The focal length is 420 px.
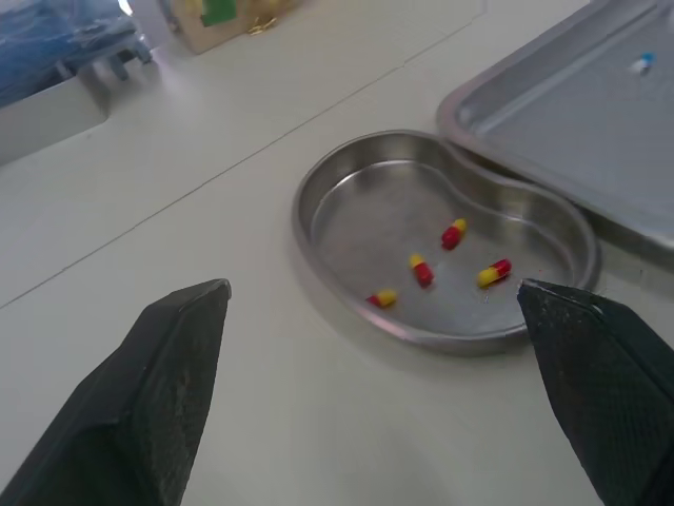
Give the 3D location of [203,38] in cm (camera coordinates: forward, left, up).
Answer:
(56.9, 19.1, 29.3)

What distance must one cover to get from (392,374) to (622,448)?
13.6 cm

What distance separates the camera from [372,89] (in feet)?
1.303

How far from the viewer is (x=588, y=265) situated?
197 mm

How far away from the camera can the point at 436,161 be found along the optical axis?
0.274m

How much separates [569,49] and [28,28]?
21.50 inches

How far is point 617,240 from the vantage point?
20.6cm

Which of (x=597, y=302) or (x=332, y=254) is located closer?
(x=597, y=302)

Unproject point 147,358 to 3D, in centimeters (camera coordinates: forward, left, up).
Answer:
(6.2, 2.9, -1.6)

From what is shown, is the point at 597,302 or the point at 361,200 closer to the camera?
the point at 597,302

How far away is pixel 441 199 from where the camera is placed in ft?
0.874

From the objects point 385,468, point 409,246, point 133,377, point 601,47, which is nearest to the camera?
point 133,377

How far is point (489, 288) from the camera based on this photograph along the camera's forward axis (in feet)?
0.716

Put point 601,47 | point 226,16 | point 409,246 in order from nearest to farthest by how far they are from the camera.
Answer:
point 409,246, point 601,47, point 226,16

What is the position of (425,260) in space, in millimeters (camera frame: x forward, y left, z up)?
(244, -49, -6)

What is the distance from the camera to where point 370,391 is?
19.3cm

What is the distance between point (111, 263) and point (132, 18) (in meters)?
0.341

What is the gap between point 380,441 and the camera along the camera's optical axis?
0.572ft

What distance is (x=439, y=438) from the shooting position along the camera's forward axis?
0.168 meters

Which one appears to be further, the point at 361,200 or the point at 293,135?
the point at 293,135

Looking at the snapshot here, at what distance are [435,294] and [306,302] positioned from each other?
0.238ft

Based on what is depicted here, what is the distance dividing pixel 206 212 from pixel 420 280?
0.183m

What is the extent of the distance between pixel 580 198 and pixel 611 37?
22.2cm
